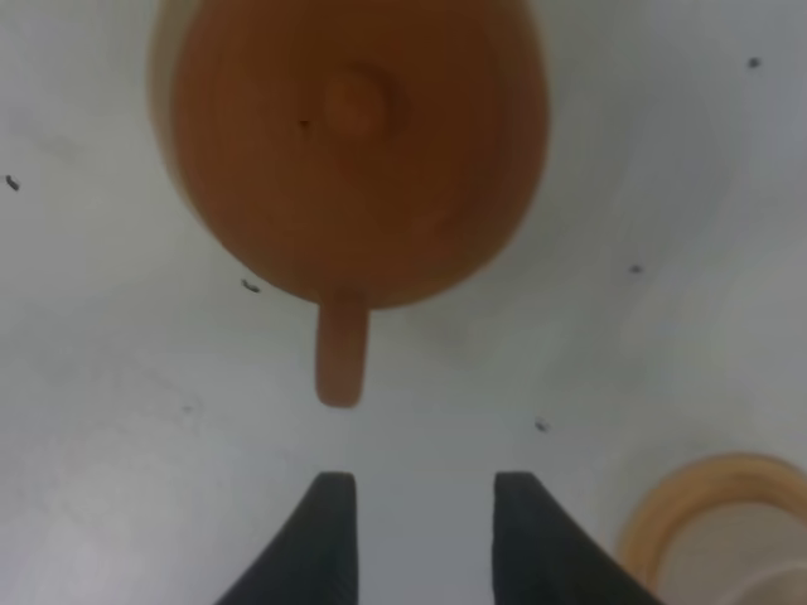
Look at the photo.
Horizontally, the coaster @ <657, 523> is offset from the gripper to the right.
The along-axis distance from the fingertips to the coaster @ <657, 523> works out to 10cm.
In end-effector coordinates, the vertical delta from the gripper's pointing axis to the coaster @ <657, 523> is 9cm down.
